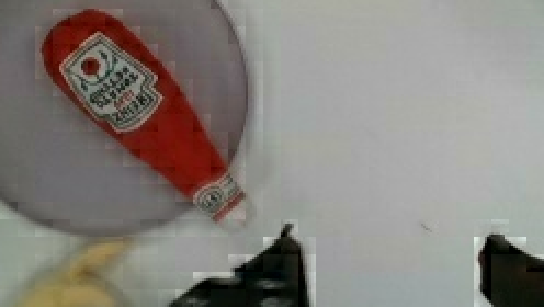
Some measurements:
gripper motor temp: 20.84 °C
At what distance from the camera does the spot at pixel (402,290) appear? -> 22.0in.
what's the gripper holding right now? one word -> Nothing
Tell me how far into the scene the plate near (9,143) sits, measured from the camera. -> 21.2in.
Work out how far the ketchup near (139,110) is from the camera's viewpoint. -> 19.4in.
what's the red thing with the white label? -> a toy ketchup bottle
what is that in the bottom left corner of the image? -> It's a blurry, pale yellow object with a stem-like part sticking up.
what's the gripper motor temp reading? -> The gripper motor temperature reads 20.84 °C.
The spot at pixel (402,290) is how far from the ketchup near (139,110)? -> 10.2in.
